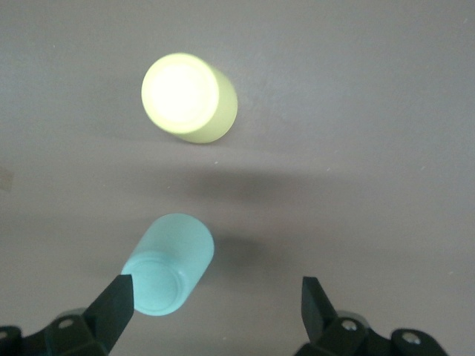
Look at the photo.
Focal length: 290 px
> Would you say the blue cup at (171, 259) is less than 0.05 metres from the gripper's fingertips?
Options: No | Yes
No
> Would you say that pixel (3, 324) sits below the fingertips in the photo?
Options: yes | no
yes
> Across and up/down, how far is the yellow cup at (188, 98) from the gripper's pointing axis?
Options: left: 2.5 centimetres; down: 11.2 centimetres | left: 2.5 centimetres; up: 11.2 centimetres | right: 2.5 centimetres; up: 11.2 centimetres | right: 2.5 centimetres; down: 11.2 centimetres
left: 2.5 centimetres; up: 11.2 centimetres
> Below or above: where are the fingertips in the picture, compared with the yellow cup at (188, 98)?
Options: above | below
below
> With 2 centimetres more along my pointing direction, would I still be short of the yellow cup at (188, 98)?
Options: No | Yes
Yes
